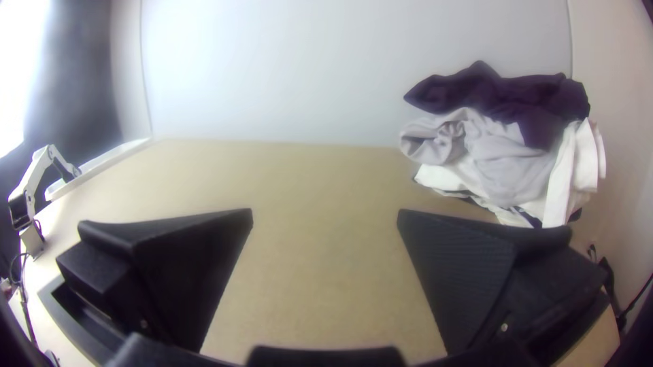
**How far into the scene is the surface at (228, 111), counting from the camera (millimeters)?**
814 millimeters

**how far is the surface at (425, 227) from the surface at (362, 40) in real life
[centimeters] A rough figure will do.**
61 centimeters

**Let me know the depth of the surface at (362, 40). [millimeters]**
585 millimeters

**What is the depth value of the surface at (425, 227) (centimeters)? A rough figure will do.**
8 centimeters

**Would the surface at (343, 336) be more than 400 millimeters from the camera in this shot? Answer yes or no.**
no

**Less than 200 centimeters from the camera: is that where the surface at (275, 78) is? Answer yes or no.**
yes

